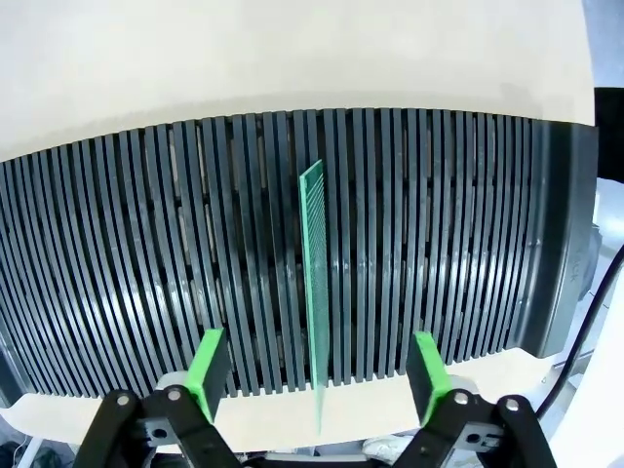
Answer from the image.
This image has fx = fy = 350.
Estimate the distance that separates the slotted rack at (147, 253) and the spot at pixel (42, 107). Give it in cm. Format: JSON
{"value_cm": 12.7}

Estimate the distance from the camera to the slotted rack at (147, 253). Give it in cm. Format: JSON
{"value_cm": 18.4}

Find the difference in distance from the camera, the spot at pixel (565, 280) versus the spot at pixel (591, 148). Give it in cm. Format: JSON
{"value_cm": 2.8}

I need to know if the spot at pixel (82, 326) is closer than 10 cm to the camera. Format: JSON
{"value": false}

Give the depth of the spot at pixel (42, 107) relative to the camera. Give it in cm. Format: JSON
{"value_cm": 16.6}

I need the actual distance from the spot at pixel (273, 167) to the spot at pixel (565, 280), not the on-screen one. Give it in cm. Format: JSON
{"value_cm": 21.7}

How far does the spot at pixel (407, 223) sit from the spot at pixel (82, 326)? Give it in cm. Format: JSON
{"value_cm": 21.9}

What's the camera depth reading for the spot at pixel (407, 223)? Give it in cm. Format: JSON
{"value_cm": 20.2}

